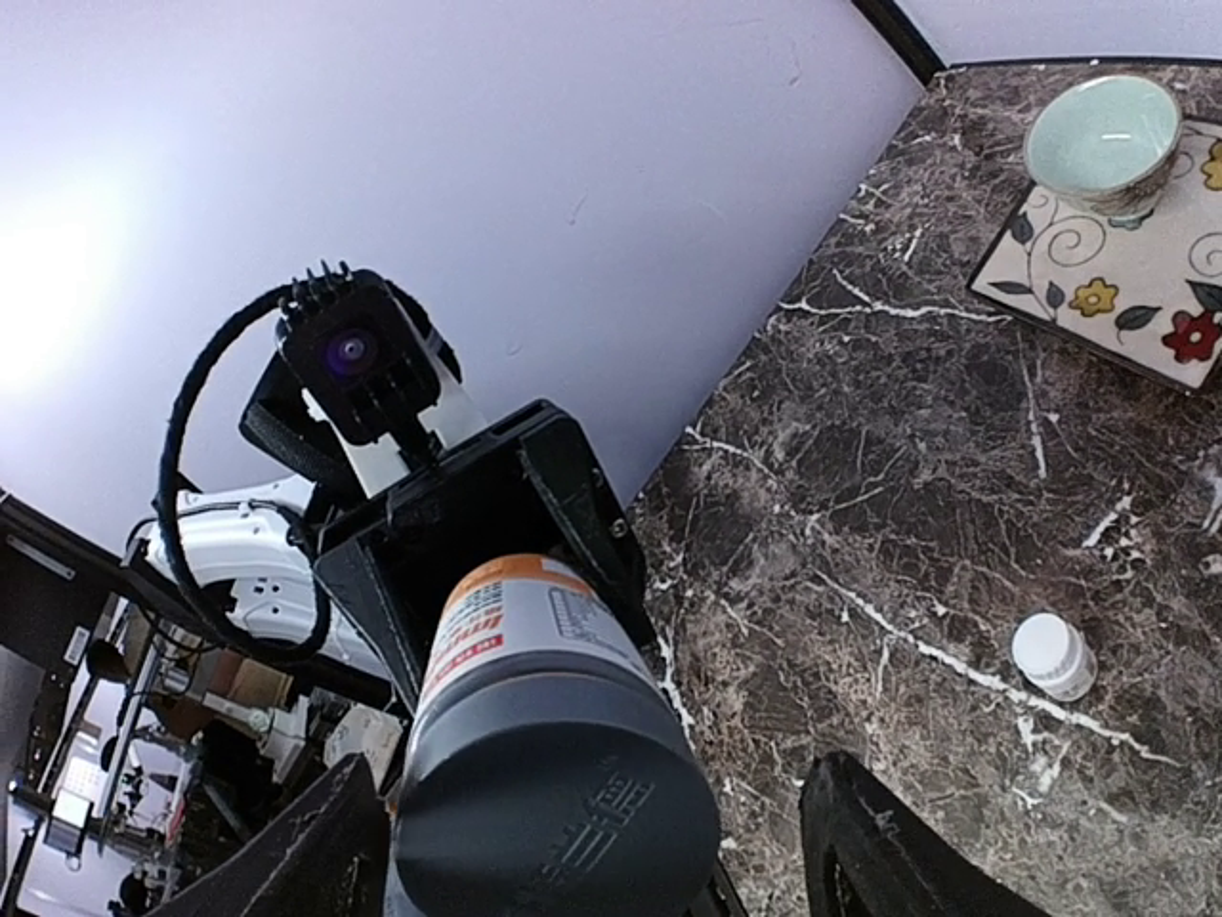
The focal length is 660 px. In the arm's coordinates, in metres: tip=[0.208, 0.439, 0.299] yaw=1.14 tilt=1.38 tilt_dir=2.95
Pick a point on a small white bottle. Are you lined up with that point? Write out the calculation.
Small white bottle: at (1051, 650)
Where the gripper would land, going straight down: (595, 792)
Error right in the image ≈ 0.040 m
Error up in the image ≈ 0.081 m
Image right, in the arm's axes = (cos(yaw), sin(yaw)) = (cos(1.14), sin(1.14)) = (0.418, 0.909)
Image up, in the arm's axes = (-sin(yaw), cos(yaw)) = (-0.909, 0.418)
Move = error right × image right + error up × image up = 0.040 × (0.418, 0.909) + 0.081 × (-0.909, 0.418) = (-0.057, 0.070) m
Goal = tip + move = (0.208, 0.439) + (-0.057, 0.070) = (0.151, 0.509) m
Length of the move = √((-0.057)² + 0.070²) = 0.090 m
Lined up (within 0.02 m)? 0.090 ≥ 0.02, so no
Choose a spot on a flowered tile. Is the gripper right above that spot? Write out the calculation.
Flowered tile: at (1135, 295)
Where the gripper would land, going straight down: (595, 792)
Error right in the image ≈ 0.195 m
Error up in the image ≈ 0.259 m
Image right, in the arm's axes = (cos(yaw), sin(yaw)) = (cos(1.14), sin(1.14)) = (0.418, 0.909)
Image up, in the arm's axes = (-sin(yaw), cos(yaw)) = (-0.909, 0.418)
Move = error right × image right + error up × image up = 0.195 × (0.418, 0.909) + 0.259 × (-0.909, 0.418) = (-0.154, 0.286) m
Goal = tip + move = (0.208, 0.439) + (-0.154, 0.286) = (0.054, 0.725) m
Length of the move = √((-0.154)² + 0.286²) = 0.325 m
Lined up (within 0.02 m)? 0.325 ≥ 0.02, so no
